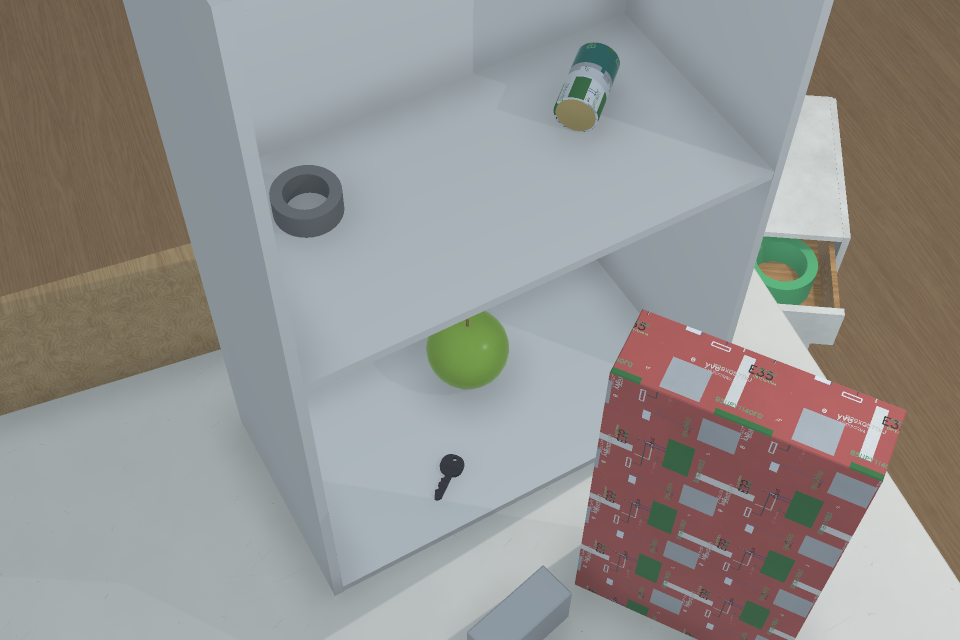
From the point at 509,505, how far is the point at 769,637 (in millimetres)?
246

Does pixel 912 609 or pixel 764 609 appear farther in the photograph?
pixel 912 609

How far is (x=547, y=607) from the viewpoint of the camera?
0.975 metres

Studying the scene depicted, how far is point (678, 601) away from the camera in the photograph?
0.975 meters

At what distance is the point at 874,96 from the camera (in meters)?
2.677

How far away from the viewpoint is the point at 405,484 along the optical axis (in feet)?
3.552

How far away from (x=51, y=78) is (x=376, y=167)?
6.658ft

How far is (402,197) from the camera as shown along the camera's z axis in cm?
87.3

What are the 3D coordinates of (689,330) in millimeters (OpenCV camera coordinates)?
(133, 7, 799)

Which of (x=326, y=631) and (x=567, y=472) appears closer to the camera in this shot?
(x=326, y=631)

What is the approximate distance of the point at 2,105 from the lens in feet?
8.666

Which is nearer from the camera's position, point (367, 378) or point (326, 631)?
point (326, 631)

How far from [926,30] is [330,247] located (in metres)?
2.317

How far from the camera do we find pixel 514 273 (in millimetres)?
835

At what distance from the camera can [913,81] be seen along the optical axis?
2705mm

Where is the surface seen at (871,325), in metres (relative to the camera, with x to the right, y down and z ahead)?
(0.724, 0.010, 2.326)

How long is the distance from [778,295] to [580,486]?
86.4 centimetres
